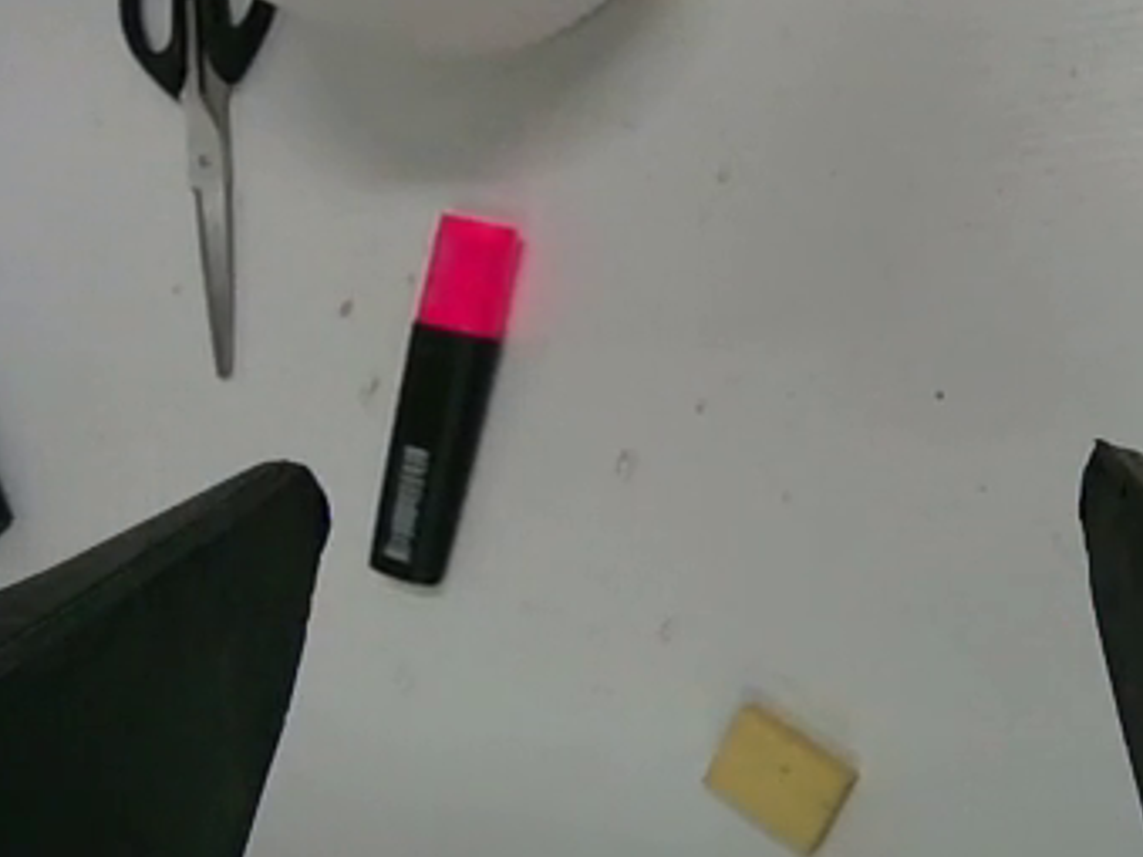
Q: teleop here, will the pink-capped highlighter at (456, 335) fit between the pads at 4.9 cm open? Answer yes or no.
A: yes
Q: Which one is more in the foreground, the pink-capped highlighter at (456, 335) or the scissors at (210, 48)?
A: the pink-capped highlighter
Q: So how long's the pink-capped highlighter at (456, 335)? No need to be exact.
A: roughly 10 cm
